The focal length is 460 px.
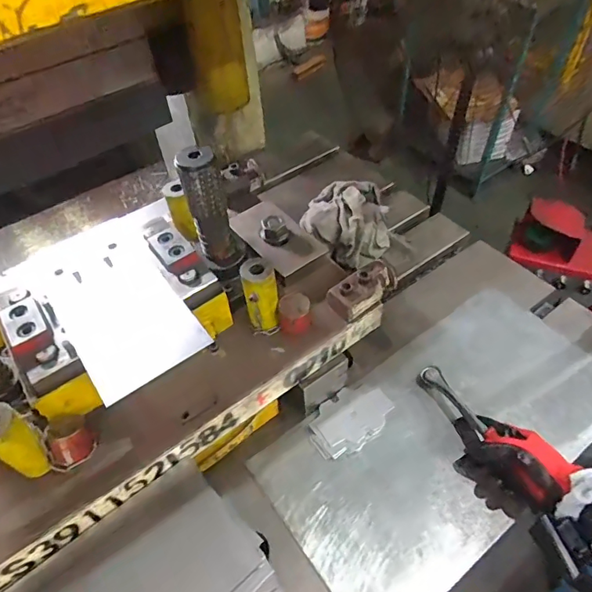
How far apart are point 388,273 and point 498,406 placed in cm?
25.0

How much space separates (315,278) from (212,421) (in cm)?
23.4

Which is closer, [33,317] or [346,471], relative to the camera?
[33,317]

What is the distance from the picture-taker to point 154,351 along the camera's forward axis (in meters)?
0.494

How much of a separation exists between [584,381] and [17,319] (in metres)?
0.762

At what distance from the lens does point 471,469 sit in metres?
0.601

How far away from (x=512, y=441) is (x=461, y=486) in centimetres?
9.5

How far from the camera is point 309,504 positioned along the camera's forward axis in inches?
23.06

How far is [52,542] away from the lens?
1.538 feet

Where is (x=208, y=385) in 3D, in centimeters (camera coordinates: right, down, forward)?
(-10.5, 10.7, 55.6)

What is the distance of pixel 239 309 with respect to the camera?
606 mm

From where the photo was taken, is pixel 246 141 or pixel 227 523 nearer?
pixel 227 523

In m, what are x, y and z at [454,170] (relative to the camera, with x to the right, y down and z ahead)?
(0.882, -0.698, 2.568)

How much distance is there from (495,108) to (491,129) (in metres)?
0.152

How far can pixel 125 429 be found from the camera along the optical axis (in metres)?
0.514

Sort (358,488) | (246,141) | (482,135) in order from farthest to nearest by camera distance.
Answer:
(482,135)
(246,141)
(358,488)

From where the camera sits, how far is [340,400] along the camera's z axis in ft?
2.194

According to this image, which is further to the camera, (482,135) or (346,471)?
(482,135)

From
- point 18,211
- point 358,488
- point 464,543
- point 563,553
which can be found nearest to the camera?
point 563,553

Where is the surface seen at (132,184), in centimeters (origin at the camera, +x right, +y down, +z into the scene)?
(-49.6, -33.8, 139.8)

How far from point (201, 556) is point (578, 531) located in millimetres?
379

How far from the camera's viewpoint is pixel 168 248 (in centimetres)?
56.8

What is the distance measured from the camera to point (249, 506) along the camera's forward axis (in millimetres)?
578
